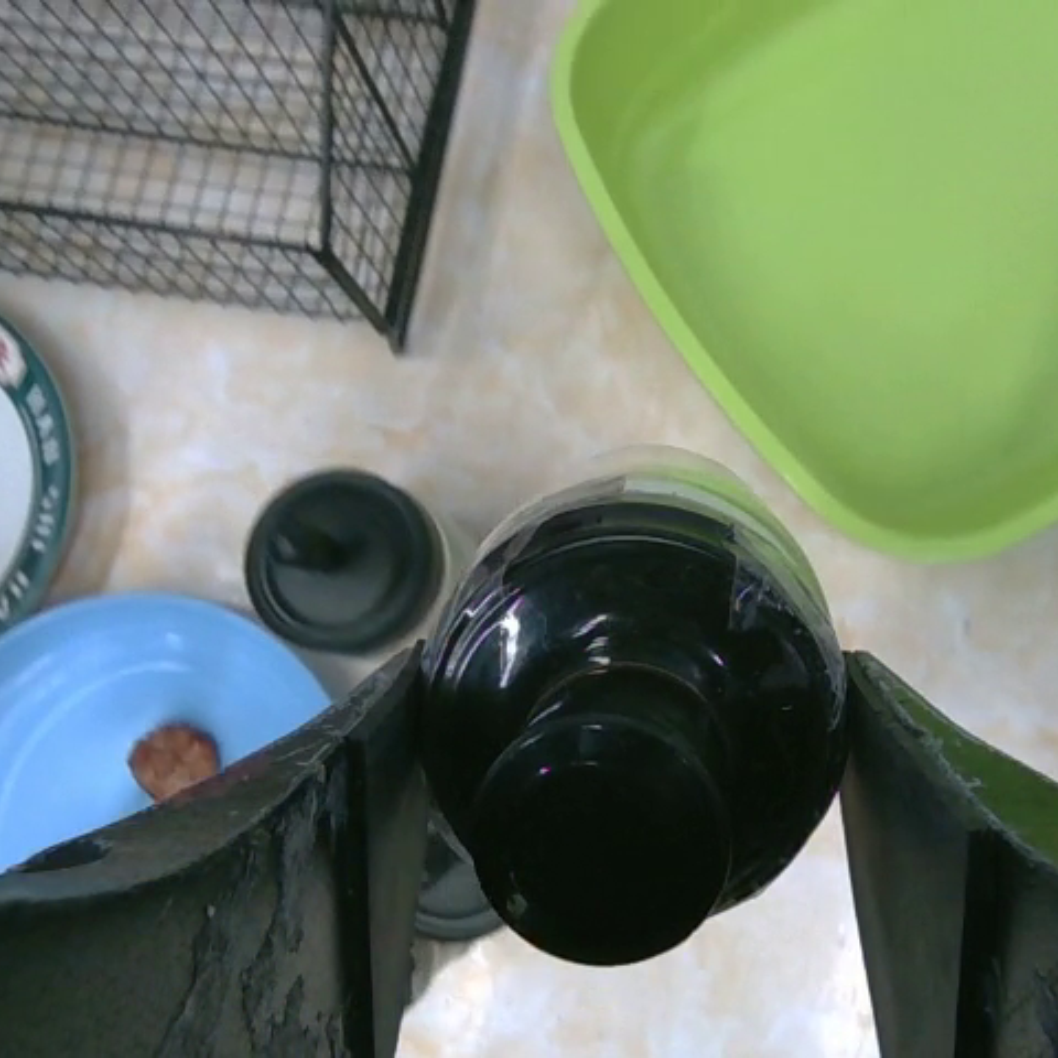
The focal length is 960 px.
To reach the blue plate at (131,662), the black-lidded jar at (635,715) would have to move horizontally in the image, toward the left.
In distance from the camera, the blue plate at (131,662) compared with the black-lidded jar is farther.
